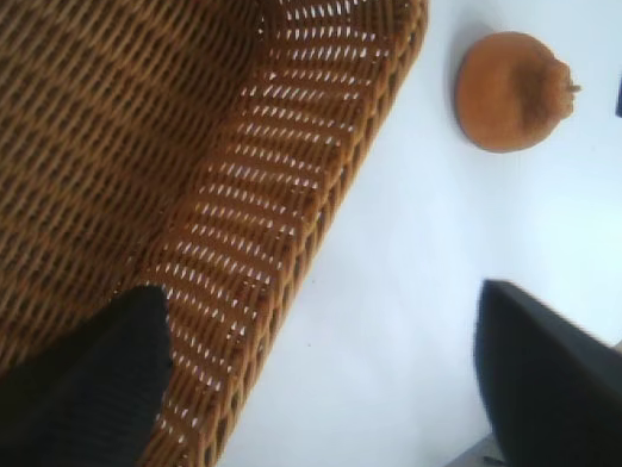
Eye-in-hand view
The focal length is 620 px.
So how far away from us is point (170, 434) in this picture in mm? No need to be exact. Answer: 263 mm
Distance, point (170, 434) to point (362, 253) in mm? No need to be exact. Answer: 196 mm
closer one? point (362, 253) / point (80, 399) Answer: point (80, 399)
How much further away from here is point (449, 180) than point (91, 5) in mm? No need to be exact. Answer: 192 mm
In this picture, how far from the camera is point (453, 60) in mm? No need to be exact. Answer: 438 mm
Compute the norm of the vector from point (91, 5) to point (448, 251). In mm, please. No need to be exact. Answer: 313 mm
